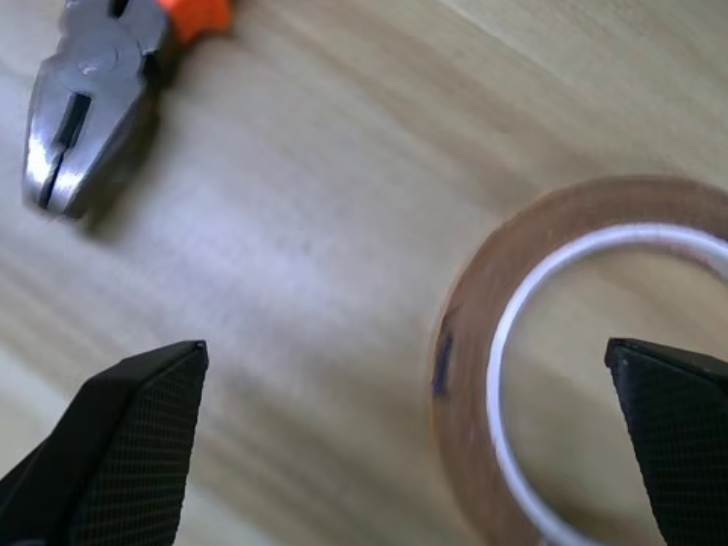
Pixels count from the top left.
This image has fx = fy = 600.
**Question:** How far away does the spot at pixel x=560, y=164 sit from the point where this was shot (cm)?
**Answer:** Roughly 17.5 centimetres.

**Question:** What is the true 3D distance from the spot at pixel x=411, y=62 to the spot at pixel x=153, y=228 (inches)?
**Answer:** Roughly 3.4 inches.

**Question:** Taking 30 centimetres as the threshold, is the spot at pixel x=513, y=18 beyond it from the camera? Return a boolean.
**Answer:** False

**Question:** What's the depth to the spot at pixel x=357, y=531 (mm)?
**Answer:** Roughly 150 millimetres.

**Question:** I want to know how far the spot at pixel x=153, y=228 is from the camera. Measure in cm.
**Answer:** Roughly 15.9 centimetres.

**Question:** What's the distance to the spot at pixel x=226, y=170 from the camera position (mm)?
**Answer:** Roughly 164 millimetres.

